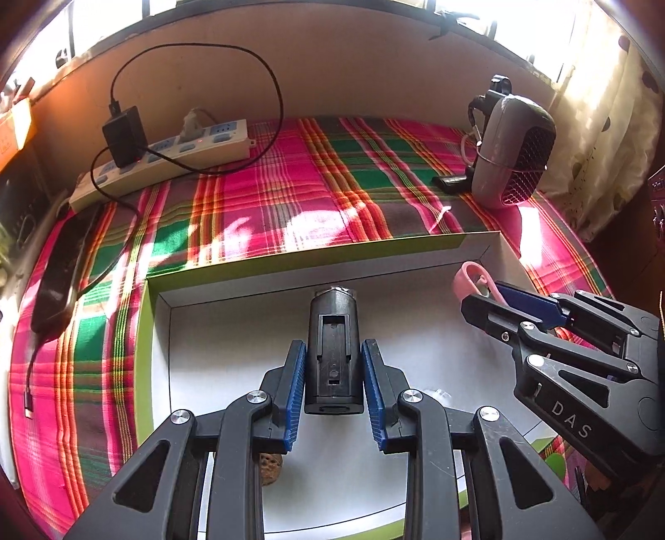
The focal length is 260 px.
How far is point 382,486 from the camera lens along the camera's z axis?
0.100 m

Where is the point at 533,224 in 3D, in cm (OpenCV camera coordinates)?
(25.2, -7.3, 24.3)

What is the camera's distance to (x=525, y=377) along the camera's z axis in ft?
0.234

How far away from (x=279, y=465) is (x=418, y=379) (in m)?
0.089

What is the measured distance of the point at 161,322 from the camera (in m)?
0.126

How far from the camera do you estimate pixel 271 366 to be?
0.133 meters

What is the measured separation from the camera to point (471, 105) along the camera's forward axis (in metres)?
0.217

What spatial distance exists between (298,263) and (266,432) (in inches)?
3.64

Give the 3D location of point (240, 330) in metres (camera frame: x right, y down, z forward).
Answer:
(-0.054, 0.028, 0.142)

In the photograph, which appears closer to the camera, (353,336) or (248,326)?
(353,336)

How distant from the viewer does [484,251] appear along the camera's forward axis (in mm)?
178

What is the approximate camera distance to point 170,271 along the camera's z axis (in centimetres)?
16.2

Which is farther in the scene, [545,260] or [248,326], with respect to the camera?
[545,260]

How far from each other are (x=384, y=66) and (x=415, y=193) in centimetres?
24.6

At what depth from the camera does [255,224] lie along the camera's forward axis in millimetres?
190

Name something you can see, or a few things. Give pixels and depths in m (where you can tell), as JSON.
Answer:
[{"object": "power strip", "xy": [197, 155], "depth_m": 0.223}, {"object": "walnut", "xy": [270, 467], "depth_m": 0.086}, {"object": "white box", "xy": [232, 332], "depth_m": 0.141}, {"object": "dark phone", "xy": [62, 266]}]

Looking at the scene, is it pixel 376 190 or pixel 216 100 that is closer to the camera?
pixel 376 190

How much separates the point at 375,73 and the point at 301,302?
36.8 centimetres
